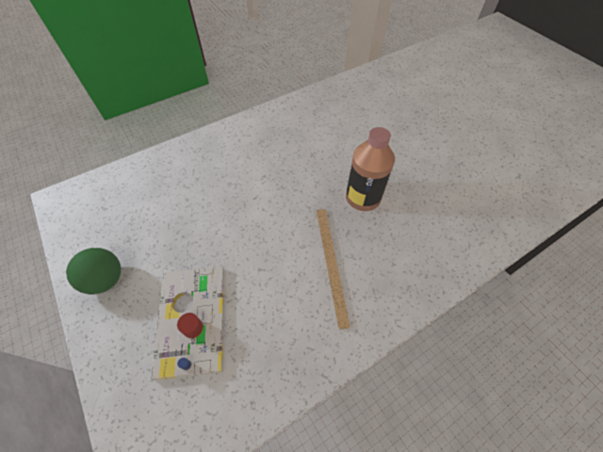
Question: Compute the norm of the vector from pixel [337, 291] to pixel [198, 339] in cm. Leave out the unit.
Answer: 20

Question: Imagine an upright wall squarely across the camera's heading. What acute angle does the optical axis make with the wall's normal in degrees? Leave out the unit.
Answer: 58

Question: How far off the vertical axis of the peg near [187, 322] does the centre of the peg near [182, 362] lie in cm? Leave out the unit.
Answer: 5

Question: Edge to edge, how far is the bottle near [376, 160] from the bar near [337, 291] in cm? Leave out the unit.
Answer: 4

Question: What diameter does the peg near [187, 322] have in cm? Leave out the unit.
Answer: 3

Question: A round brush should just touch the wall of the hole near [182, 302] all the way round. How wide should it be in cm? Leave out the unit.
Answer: 3

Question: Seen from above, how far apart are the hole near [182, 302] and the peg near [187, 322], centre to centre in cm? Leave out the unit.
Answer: 4

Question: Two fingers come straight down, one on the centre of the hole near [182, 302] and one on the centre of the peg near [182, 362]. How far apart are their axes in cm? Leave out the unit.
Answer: 9

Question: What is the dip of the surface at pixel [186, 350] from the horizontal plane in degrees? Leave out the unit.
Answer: 0

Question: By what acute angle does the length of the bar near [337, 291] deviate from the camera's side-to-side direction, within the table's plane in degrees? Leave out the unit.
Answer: 82

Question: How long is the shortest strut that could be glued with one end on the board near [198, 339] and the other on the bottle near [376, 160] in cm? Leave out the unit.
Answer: 24

